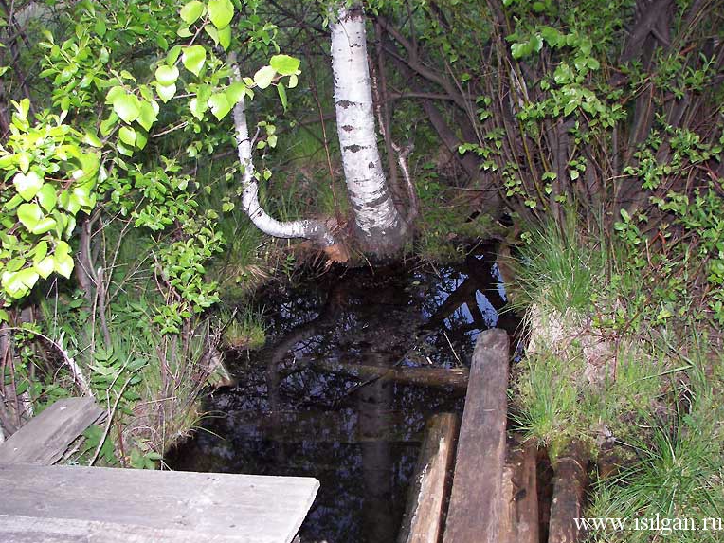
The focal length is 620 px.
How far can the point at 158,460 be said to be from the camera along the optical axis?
361cm

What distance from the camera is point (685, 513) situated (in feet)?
8.51

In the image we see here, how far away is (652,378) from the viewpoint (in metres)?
3.38

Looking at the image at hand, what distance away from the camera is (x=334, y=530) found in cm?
319

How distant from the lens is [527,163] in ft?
15.3

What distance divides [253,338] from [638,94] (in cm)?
324

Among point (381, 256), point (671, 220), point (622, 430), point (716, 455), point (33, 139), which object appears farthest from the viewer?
point (381, 256)

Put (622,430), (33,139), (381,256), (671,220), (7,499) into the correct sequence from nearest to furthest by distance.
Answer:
1. (33,139)
2. (7,499)
3. (622,430)
4. (671,220)
5. (381,256)

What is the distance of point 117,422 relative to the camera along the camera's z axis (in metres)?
3.42

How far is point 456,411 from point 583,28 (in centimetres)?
236

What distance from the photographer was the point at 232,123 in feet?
17.1

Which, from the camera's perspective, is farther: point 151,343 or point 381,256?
point 381,256

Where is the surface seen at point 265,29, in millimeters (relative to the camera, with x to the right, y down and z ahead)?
(-458, -1151, 2947)

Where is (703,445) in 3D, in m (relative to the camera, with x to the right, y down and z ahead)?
(1.51, 0.77, 2.74)

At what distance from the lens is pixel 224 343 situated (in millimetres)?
4862

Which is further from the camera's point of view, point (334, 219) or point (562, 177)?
point (334, 219)

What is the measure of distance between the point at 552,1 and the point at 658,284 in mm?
1723

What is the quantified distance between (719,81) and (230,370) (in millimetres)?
3756

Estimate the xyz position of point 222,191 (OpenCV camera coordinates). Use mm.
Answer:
(-1284, -731, 5688)

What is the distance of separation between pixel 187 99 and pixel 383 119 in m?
2.94

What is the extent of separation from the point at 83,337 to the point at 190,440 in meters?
0.91

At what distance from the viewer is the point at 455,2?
397 cm

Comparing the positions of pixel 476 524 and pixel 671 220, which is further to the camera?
pixel 671 220
